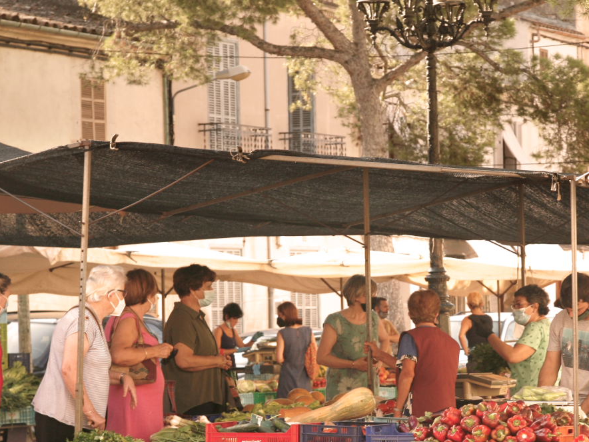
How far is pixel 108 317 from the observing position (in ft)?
49.4

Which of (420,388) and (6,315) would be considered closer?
(420,388)

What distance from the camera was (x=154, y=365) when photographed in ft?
49.7

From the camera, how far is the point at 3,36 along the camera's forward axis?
42.9m

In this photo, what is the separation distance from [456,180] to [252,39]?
1816 centimetres

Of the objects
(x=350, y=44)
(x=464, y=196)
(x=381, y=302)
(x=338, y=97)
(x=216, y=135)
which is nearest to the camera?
(x=464, y=196)

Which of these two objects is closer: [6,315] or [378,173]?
[378,173]

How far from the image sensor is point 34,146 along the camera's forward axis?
146ft

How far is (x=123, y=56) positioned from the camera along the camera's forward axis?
3681 cm

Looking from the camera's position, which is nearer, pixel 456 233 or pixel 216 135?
pixel 456 233

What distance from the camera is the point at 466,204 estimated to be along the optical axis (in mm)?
19238

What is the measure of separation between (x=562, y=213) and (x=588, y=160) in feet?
60.5

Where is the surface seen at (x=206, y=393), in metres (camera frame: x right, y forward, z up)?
(-0.61, 16.54, -1.19)

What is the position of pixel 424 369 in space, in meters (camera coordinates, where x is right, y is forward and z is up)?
(0.89, 16.38, -1.01)

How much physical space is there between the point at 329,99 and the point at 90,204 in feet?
128

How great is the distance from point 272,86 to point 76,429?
1600 inches

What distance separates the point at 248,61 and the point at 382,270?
79.3 feet

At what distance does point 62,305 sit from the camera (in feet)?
147

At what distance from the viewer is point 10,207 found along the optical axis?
1885 cm

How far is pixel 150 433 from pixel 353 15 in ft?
69.0

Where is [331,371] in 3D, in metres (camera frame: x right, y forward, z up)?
(0.28, 18.46, -1.16)

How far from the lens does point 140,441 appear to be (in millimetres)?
14168

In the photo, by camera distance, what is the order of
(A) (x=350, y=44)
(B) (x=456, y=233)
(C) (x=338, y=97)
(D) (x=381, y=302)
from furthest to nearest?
1. (C) (x=338, y=97)
2. (A) (x=350, y=44)
3. (D) (x=381, y=302)
4. (B) (x=456, y=233)
